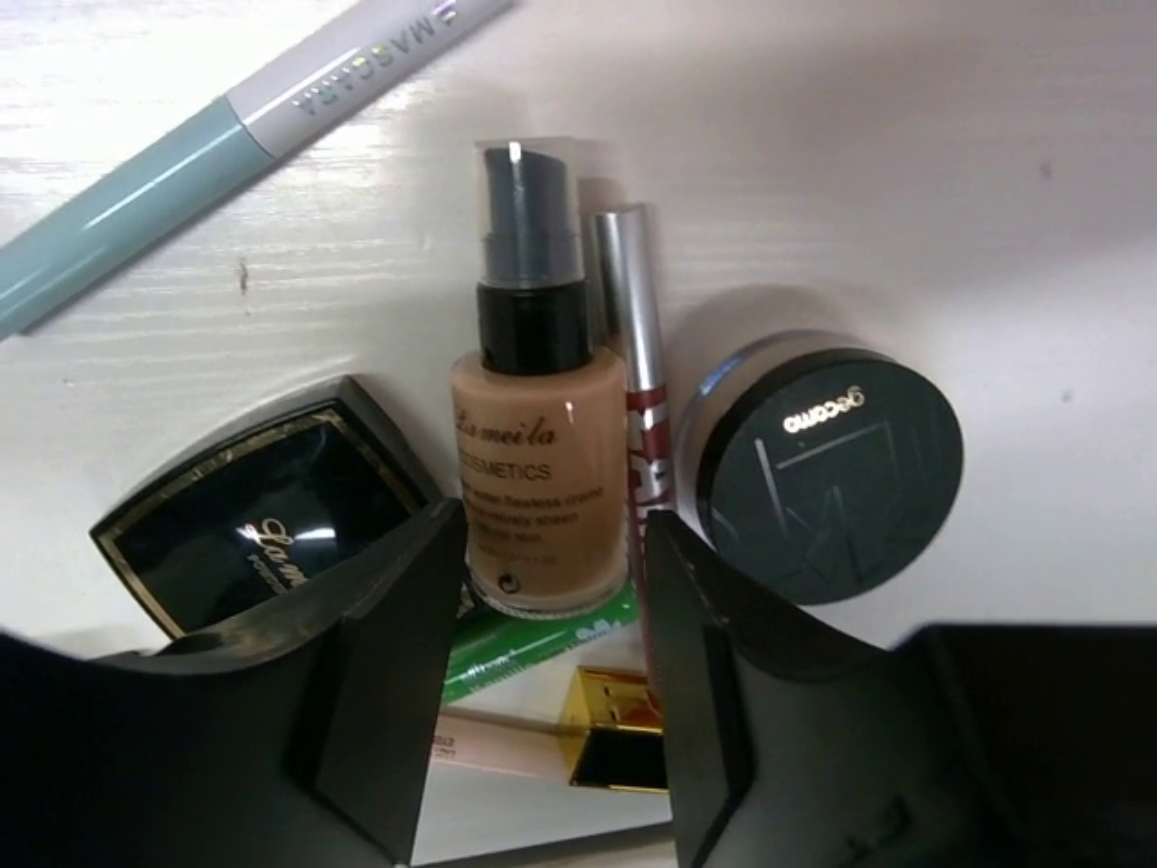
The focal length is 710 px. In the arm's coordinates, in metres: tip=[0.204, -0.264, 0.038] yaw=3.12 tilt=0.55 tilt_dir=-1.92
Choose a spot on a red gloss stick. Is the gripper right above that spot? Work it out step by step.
Red gloss stick: pixel (620, 230)
Spot straight below the gripper: (549, 519)
Error right in the image ~ 0.018 m
Error up in the image ~ 0.057 m
Image right, in the arm's axes = (cos(yaw), sin(yaw)) = (cos(3.12), sin(3.12)) = (-1.000, 0.022)
Image up, in the arm's axes = (-sin(yaw), cos(yaw)) = (-0.022, -1.000)
Move = error right * image right + error up * image up = 0.018 * (-1.000, 0.022) + 0.057 * (-0.022, -1.000) = (-0.019, -0.057) m
Target = tip + move = (0.204, -0.264) + (-0.019, -0.057) = (0.185, -0.321) m
Length of the move = sqrt((-0.019)**2 + (-0.057)**2) = 0.060 m
Lined up (within 0.02 m)? 0.060 >= 0.02, so no
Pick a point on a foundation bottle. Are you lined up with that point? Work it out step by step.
Foundation bottle: pixel (539, 396)
Spot straight below the gripper: (549, 519)
Error right in the image ~ -0.003 m
Error up in the image ~ 0.029 m
Image right, in the arm's axes = (cos(yaw), sin(yaw)) = (cos(3.12), sin(3.12)) = (-1.000, 0.022)
Image up, in the arm's axes = (-sin(yaw), cos(yaw)) = (-0.022, -1.000)
Move = error right * image right + error up * image up = -0.003 * (-1.000, 0.022) + 0.029 * (-0.022, -1.000) = (0.002, -0.029) m
Target = tip + move = (0.204, -0.264) + (0.002, -0.029) = (0.206, -0.293) m
Length of the move = sqrt(0.002**2 + (-0.029)**2) = 0.029 m
Lined up (within 0.02 m)? 0.029 >= 0.02, so no
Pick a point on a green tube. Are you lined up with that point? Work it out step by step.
Green tube: pixel (496, 646)
Spot straight below the gripper: (549, 519)
Error right in the image ~ -0.012 m
Error up in the image ~ -0.039 m
Image right, in the arm's axes = (cos(yaw), sin(yaw)) = (cos(3.12), sin(3.12)) = (-1.000, 0.022)
Image up, in the arm's axes = (-sin(yaw), cos(yaw)) = (-0.022, -1.000)
Move = error right * image right + error up * image up = -0.012 * (-1.000, 0.022) + (-0.039) * (-0.022, -1.000) = (0.013, 0.039) m
Target = tip + move = (0.204, -0.264) + (0.013, 0.039) = (0.217, -0.225) m
Length of the move = sqrt(0.013**2 + 0.039**2) = 0.041 m
Lined up (within 0.02 m)? 0.041 >= 0.02, so no
